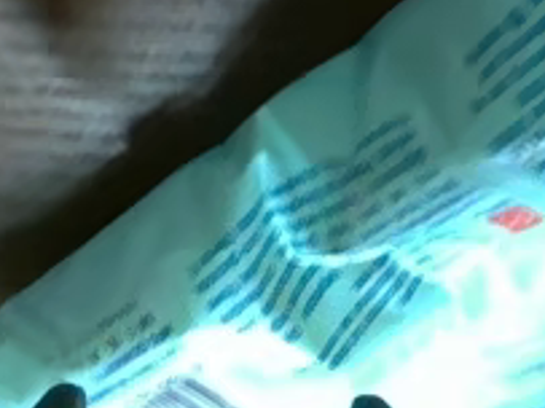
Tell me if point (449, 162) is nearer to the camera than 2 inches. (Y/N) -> N.
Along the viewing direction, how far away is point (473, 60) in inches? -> 3.8
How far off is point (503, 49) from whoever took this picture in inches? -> 3.7
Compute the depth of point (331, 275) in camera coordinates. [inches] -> 4.2
